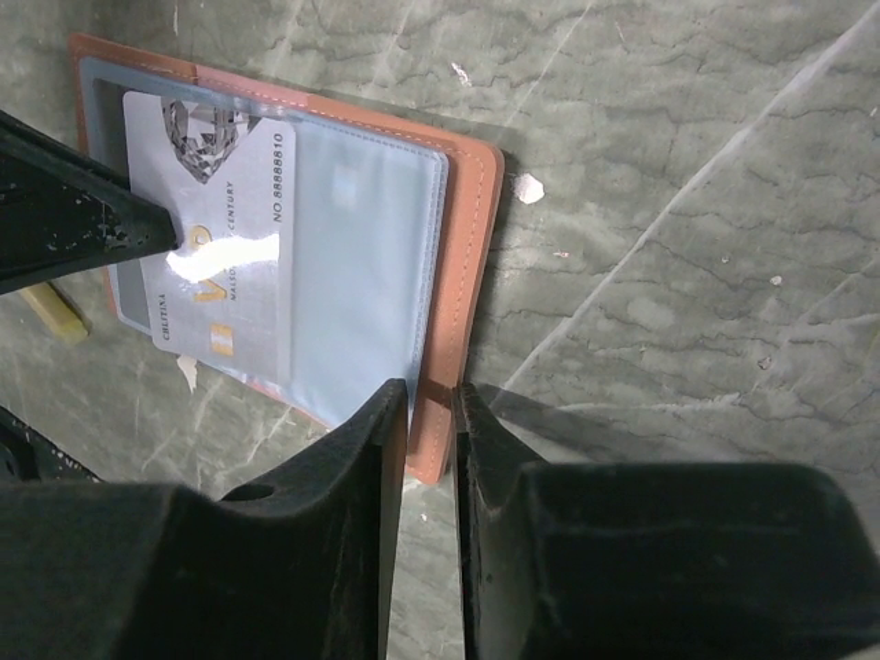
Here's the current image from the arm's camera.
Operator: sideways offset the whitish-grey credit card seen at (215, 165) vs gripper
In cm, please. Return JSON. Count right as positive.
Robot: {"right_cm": -6.5}
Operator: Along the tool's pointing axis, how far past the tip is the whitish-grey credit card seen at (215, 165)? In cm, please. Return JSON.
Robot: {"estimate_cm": 5.1}
